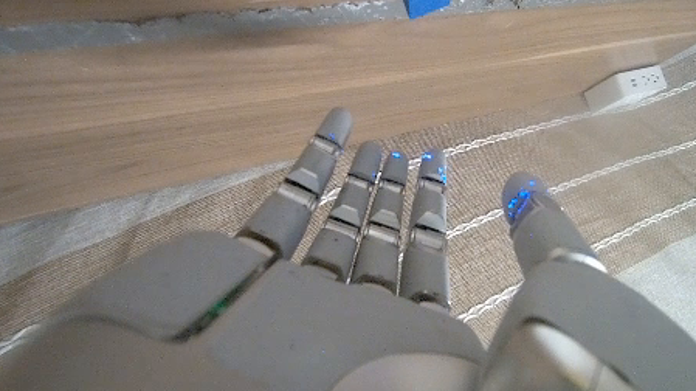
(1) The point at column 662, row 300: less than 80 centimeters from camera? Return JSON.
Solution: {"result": true}
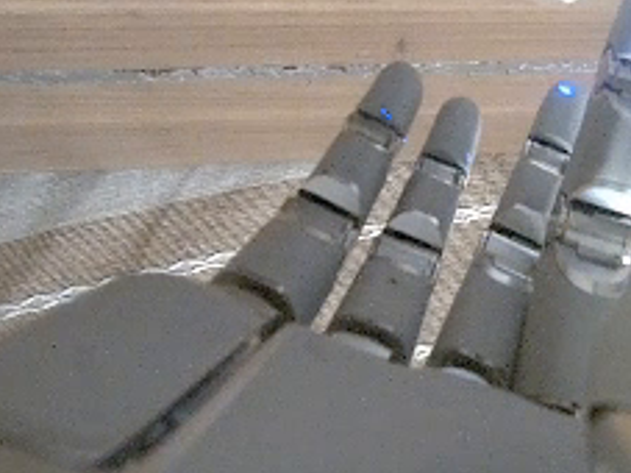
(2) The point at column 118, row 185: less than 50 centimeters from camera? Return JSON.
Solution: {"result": false}
